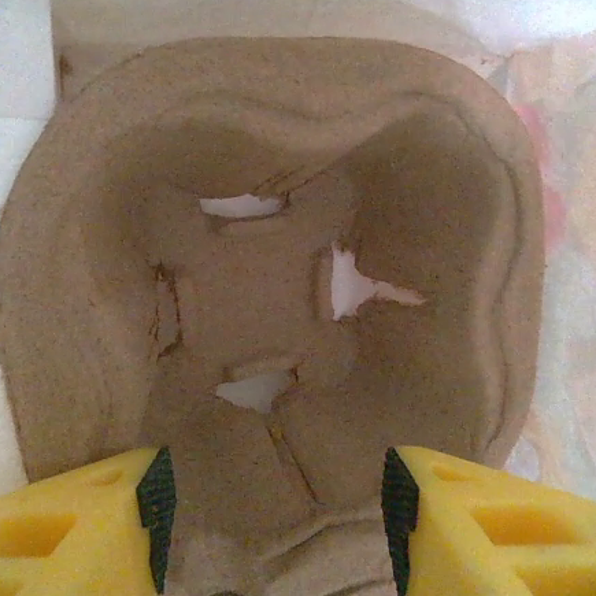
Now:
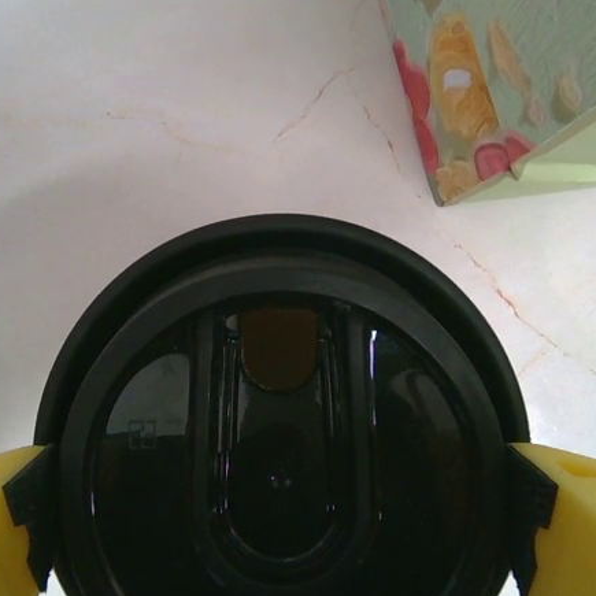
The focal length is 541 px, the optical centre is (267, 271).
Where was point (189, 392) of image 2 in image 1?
moved
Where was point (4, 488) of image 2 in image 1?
on the gripper
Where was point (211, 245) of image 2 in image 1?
moved
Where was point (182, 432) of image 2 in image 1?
moved
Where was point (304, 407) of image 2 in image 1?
moved
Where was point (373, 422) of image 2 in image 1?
moved
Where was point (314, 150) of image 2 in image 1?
out of view
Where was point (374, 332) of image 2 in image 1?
moved
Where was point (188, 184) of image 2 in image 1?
out of view
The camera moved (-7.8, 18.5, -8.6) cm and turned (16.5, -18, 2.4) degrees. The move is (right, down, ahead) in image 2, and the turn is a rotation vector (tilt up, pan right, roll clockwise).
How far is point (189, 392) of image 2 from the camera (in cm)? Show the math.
In image 1: it moved, so can't triangulate
Depth by eye ≈ 8.7 cm
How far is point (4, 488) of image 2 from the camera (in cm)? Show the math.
In image 1: it moves with the camera, so can't triangulate
Depth by eye ≈ 7.6 cm
